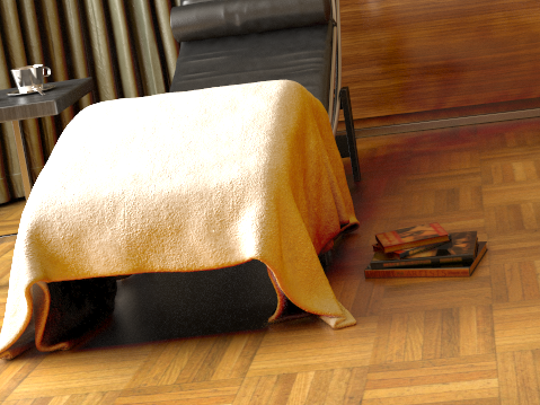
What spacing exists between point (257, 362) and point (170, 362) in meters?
0.21

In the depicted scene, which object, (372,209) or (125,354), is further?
(372,209)

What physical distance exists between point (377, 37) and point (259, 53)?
860mm

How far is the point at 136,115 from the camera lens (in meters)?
2.61

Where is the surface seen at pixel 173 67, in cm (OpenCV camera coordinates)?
(-43, -60, 446)

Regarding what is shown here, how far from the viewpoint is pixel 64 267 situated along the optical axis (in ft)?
7.79

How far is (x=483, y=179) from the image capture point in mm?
3329

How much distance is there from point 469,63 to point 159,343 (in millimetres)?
2243

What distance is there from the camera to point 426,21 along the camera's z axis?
4.14 meters

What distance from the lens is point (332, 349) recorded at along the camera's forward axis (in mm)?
2206

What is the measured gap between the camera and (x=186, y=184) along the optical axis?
2.33m

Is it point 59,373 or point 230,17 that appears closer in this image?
point 59,373

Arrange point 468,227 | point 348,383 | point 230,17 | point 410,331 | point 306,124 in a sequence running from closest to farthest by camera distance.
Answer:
point 348,383 → point 410,331 → point 306,124 → point 468,227 → point 230,17

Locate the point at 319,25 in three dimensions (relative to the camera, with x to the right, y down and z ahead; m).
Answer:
(0.17, -0.63, 3.55)

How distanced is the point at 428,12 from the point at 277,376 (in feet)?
7.87

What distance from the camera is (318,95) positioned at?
10.8 feet

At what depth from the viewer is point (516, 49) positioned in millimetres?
4099

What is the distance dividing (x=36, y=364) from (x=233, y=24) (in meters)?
1.53

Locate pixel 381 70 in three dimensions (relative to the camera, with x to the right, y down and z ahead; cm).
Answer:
(48, -56, 423)

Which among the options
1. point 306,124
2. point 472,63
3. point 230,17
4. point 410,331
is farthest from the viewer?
point 472,63

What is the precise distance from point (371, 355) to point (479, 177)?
4.54 feet

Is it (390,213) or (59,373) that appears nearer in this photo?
(59,373)

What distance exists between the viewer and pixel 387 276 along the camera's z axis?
2572 millimetres
